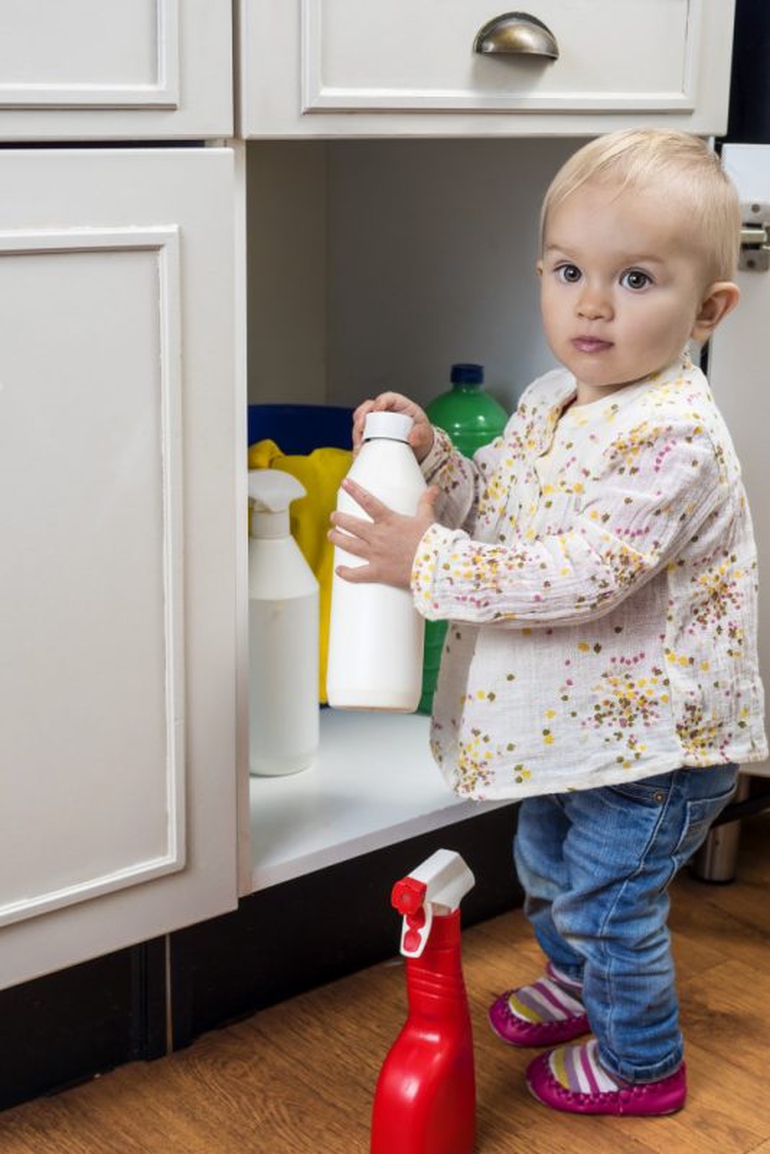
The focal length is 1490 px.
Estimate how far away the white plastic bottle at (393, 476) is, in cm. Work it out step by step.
Endpoints: (384, 412), (373, 710)
Physical size ≈ 22.7 cm
Apparent size = √((384 − 373)² + (710 − 412)²) = 298 px
Depth = focal length × physical size ÷ apparent size = 1490 × 22.7 ÷ 298 = 113.5 cm
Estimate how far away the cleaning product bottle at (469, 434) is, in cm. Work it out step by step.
Endpoints: (439, 395), (430, 712)
Physical size ≈ 33.0 cm
Apparent size = √((439 − 430)² + (712 − 395)²) = 317 px
Depth = focal length × physical size ÷ apparent size = 1490 × 33.0 ÷ 317 = 155.1 cm
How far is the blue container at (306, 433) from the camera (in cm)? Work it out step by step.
Endpoints: (247, 429), (351, 429)
Physical size ≈ 11.5 cm
Apparent size = 351 − 247 = 104 px
Depth = focal length × physical size ÷ apparent size = 1490 × 11.5 ÷ 104 = 164.8 cm
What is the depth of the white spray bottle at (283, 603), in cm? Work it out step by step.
Endpoints: (283, 472), (283, 777)
Physical size ≈ 27.9 cm
Apparent size = 777 − 472 = 305 px
Depth = focal length × physical size ÷ apparent size = 1490 × 27.9 ÷ 305 = 136.3 cm
